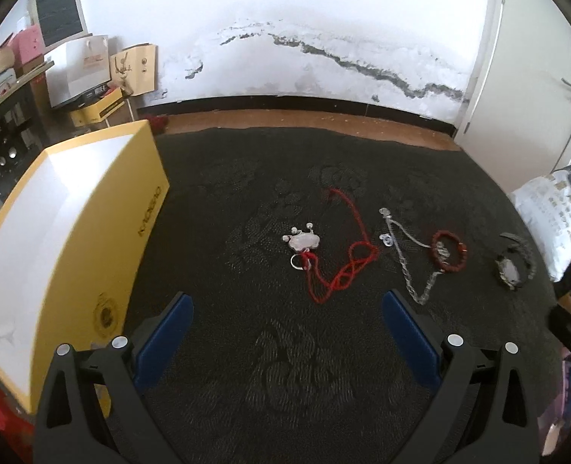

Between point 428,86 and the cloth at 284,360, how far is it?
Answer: 183.2 cm.
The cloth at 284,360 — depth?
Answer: 17.8 cm.
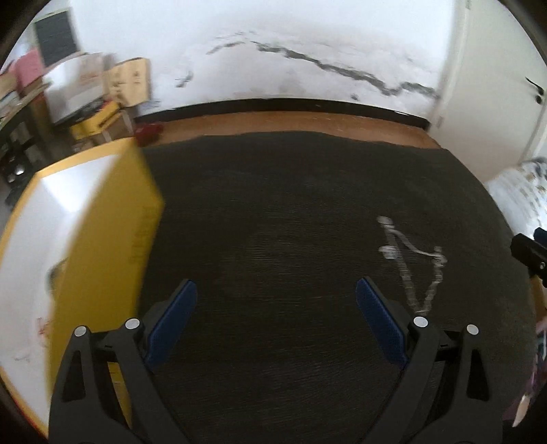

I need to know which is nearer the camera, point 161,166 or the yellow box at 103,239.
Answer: The yellow box at 103,239.
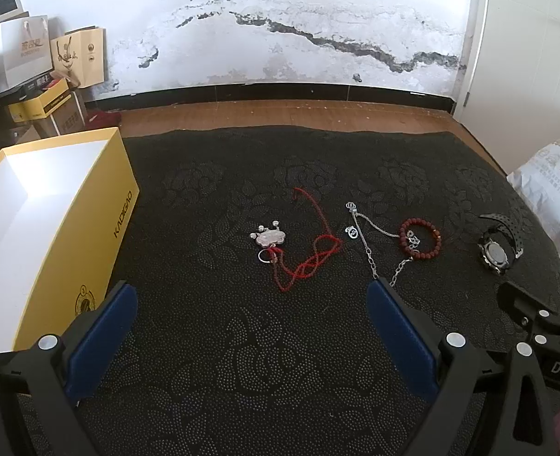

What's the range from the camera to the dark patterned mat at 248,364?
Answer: 23.4 cm.
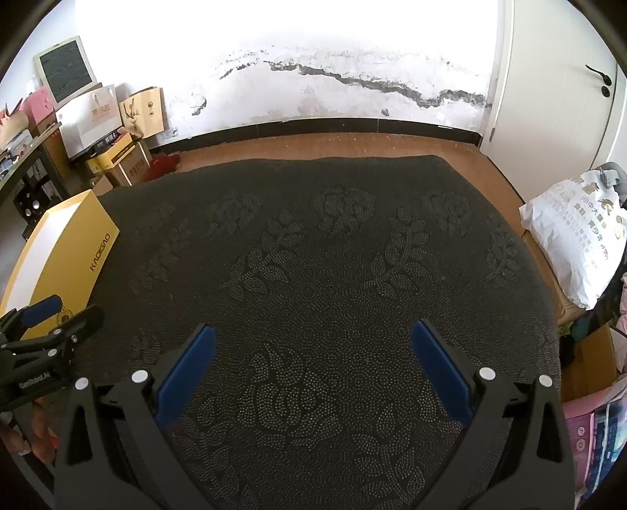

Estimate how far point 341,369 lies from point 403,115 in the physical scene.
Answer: 161.3 cm.
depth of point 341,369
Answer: 20.2 cm.
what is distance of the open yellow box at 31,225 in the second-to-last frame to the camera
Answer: 30.5 cm.
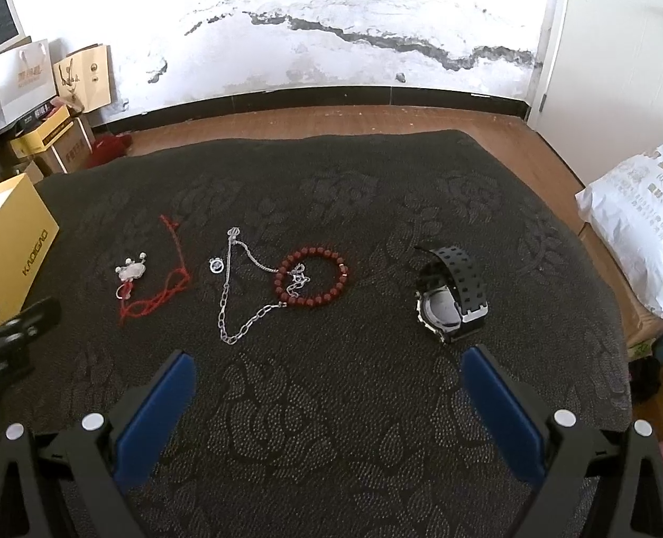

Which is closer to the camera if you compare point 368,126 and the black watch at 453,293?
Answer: The black watch at 453,293.
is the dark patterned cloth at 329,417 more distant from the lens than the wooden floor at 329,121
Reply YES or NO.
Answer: NO.
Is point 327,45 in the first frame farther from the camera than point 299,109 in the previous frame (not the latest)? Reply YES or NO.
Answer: NO.
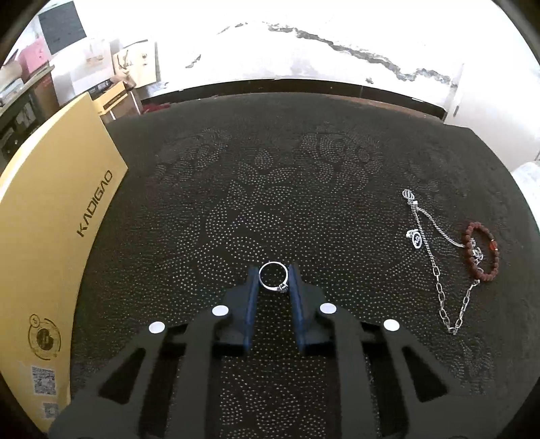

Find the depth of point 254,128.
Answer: 22.0 cm.
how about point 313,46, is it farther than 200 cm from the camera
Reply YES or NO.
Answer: NO.
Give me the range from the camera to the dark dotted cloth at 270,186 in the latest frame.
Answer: 17.0 cm.
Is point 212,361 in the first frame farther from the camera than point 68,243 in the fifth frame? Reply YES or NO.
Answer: NO.
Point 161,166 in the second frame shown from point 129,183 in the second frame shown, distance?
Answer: 14.6 cm.
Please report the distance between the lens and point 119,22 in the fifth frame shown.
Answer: 96.1 cm.
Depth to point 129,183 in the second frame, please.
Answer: 17.9 cm.
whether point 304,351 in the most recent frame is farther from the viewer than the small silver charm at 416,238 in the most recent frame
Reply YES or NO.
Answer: NO.
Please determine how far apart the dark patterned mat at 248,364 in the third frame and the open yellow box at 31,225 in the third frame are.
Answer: 37.2 cm.
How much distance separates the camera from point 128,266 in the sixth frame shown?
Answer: 13.2 cm.
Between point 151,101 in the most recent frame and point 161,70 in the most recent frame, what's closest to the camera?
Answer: Point 161,70 in the most recent frame.
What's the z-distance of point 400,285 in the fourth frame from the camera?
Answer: 25.2 cm.
